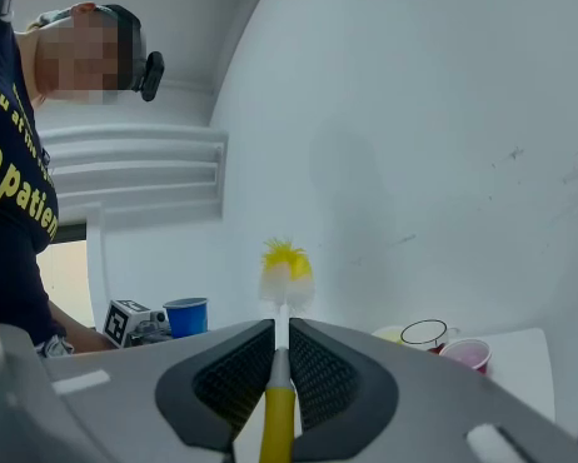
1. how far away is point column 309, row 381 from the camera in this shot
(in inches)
Approximately 3.2in.
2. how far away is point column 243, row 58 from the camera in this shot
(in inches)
Approximately 37.7in.
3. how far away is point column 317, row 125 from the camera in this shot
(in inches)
Approximately 23.3in.
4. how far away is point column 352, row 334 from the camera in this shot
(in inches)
Approximately 3.3in.
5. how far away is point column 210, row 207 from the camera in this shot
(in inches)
Approximately 61.2in.
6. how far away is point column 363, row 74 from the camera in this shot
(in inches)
Approximately 16.5in.
